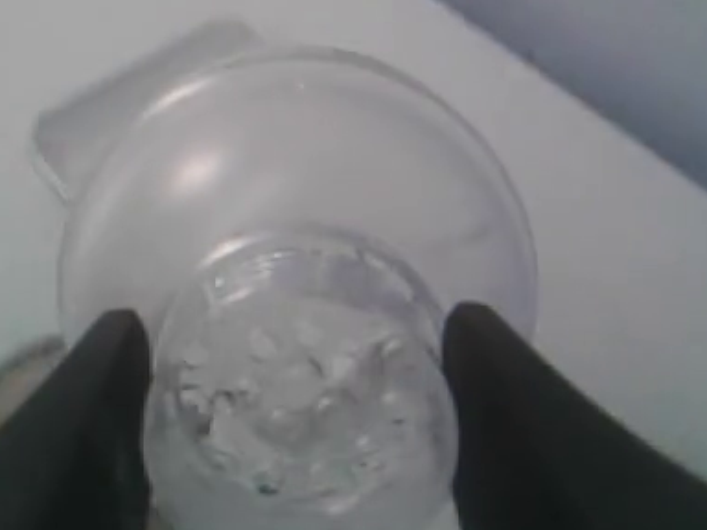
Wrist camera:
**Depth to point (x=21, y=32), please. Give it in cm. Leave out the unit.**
54.8

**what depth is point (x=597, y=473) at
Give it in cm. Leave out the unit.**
8.6

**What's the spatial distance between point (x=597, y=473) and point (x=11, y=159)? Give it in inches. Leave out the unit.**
18.9

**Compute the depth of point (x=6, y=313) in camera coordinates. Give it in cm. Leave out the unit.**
47.1

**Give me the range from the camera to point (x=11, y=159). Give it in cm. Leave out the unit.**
50.7

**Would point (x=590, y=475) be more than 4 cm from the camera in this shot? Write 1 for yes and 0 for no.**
1

